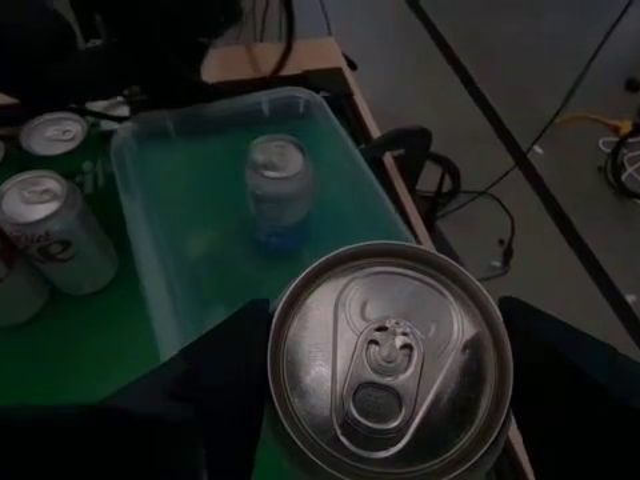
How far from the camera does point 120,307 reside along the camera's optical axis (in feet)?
1.44

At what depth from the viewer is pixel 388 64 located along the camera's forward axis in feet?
6.97

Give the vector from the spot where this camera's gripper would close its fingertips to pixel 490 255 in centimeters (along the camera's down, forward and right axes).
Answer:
(3.6, 142.3, 59.1)

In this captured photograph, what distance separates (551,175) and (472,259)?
23.56 inches

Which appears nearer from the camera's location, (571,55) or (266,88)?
(266,88)

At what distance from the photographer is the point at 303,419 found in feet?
0.29

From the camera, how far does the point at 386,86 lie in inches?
79.86

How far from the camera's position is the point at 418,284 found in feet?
0.33

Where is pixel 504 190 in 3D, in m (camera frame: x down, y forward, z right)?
(-0.199, 1.714, 0.736)

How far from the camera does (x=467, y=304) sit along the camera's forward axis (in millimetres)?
98

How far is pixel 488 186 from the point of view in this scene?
1719 millimetres

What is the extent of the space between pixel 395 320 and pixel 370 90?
2.05 metres

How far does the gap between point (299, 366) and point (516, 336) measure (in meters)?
0.04

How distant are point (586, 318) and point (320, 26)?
1791mm

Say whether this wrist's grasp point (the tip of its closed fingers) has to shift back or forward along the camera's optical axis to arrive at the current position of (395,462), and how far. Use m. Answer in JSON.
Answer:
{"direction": "back", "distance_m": 0.021}

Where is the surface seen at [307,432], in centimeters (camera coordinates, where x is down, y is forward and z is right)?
(3.9, 8.9, -0.3)

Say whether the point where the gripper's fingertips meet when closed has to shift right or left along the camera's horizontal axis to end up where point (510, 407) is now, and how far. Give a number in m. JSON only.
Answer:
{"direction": "right", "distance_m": 0.026}

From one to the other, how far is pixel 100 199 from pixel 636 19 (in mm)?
3264

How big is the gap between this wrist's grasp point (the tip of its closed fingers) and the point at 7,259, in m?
0.37

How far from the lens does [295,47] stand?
2.290ft

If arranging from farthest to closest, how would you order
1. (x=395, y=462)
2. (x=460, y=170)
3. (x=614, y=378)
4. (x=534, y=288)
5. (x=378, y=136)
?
(x=460, y=170) → (x=534, y=288) → (x=378, y=136) → (x=395, y=462) → (x=614, y=378)

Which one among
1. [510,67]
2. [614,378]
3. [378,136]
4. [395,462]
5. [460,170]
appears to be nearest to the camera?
[614,378]

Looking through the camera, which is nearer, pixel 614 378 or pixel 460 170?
pixel 614 378

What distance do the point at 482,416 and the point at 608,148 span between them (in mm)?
2240

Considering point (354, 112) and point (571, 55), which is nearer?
point (354, 112)

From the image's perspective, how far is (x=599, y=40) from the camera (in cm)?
237.8

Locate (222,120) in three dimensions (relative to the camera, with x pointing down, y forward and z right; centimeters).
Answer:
(-11.3, 41.6, -9.3)
